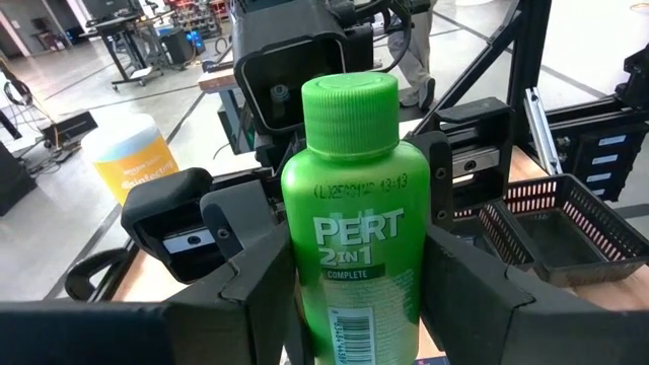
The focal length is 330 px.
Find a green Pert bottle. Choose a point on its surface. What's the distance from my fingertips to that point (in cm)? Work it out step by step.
Where the fingertips would meet: pixel (357, 243), depth ≈ 11.0 cm
Green Pert bottle: pixel (357, 178), depth ≈ 7.8 cm
Forward = object depth - fingertip depth = 7.8 - 11.0 = -3.2 cm
Right of the fingertips ≈ -0.3 cm
Down from the fingertips ≈ -2.1 cm
Distance = sqrt(forward^2 + right^2 + down^2) = sqrt((-3.2)^2 + (-0.3)^2 + (-2.1)^2) = 3.8 cm
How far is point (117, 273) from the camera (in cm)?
53.9
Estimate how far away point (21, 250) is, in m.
2.300
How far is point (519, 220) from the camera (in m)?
0.478
